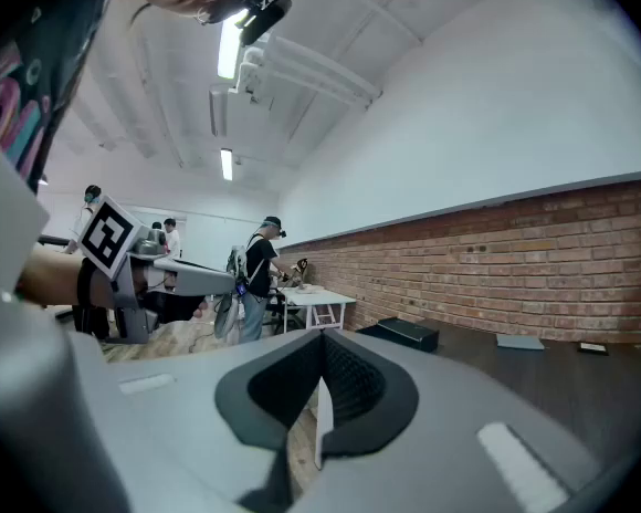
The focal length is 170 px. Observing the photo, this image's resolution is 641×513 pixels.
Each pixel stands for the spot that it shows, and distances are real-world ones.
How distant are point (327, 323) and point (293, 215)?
2.331 metres

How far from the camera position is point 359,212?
4.567 feet

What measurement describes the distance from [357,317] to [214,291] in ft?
4.892

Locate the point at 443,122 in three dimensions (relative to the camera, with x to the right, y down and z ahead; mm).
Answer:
(724, -779, 664)

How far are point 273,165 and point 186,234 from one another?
9.244ft

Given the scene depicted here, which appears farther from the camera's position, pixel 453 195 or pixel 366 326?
pixel 366 326

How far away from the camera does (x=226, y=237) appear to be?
3.956 meters

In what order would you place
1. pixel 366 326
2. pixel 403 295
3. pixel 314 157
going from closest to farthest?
pixel 403 295, pixel 366 326, pixel 314 157

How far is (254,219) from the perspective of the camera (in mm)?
4237

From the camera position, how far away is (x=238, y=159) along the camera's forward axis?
2809 millimetres

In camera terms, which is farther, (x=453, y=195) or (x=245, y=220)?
(x=245, y=220)

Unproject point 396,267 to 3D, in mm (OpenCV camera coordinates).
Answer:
(557, 81, 1163)

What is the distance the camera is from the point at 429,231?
0.935 metres

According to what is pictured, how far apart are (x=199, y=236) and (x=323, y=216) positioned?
352.8 centimetres

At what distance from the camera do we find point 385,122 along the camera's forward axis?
1.105 meters

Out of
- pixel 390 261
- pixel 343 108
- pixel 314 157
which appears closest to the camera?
pixel 390 261

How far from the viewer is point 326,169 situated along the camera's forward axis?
2047mm

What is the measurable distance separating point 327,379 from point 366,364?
0.151ft

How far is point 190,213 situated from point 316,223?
3.581 meters

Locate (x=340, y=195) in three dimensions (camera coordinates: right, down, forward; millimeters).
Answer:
(218, -655, 1697)

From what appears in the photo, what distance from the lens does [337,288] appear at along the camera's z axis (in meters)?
1.842

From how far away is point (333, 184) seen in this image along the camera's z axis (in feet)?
6.120

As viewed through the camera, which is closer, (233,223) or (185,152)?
(185,152)
